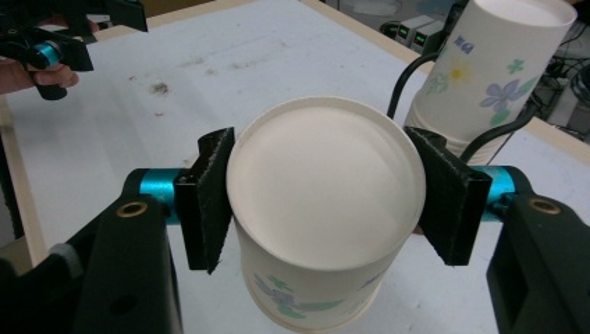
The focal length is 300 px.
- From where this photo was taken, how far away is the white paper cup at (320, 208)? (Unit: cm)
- ~8.5 centimetres
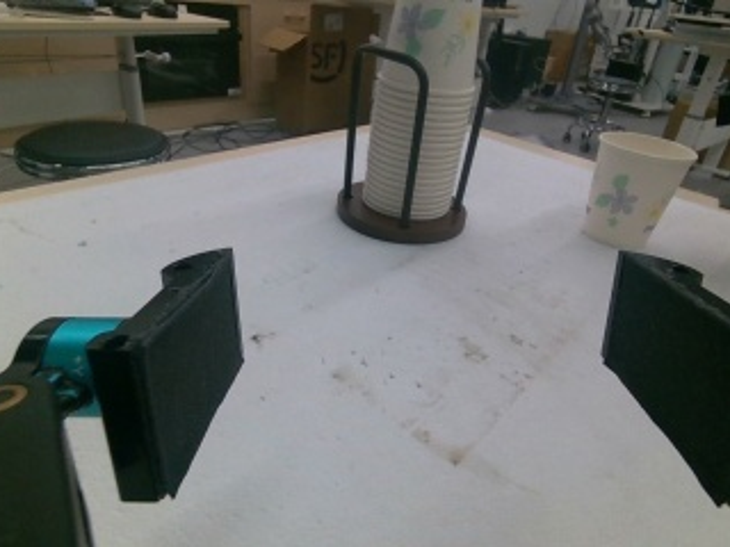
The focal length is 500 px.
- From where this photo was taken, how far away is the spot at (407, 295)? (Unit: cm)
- ~31.0 centimetres
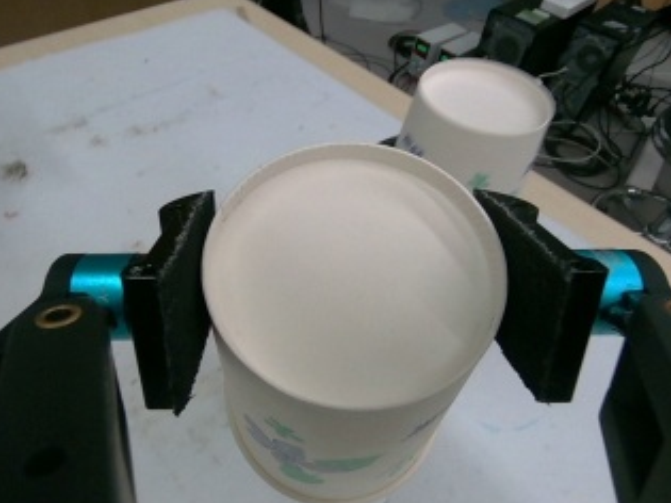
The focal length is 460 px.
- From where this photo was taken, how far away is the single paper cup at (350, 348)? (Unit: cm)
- ~8.4 centimetres
